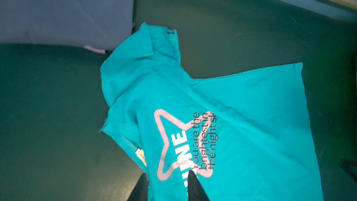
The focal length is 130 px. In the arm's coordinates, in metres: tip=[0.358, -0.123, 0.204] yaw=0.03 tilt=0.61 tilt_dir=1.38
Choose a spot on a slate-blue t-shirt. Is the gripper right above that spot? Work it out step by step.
Slate-blue t-shirt: pixel (53, 6)
Where the gripper would land: (153, 132)
Offset right in the image ≈ -0.182 m
Offset up in the image ≈ 0.216 m
Image right, in the arm's axes = (cos(yaw), sin(yaw)) = (cos(0.03), sin(0.03)) = (1.000, 0.030)
Image up, in the arm's axes = (-sin(yaw), cos(yaw)) = (-0.030, 1.000)
Move = offset right · image right + offset up · image up = -0.182 · (1.000, 0.030) + 0.216 · (-0.030, 1.000) = (-0.188, 0.211) m
Target = tip + move = (0.358, -0.123) + (-0.188, 0.211) = (0.170, 0.088) m
Distance to move = √((-0.188)² + 0.211²) = 0.283 m
Lined up (within 0.02 m)? 0.283 ≥ 0.02, so no
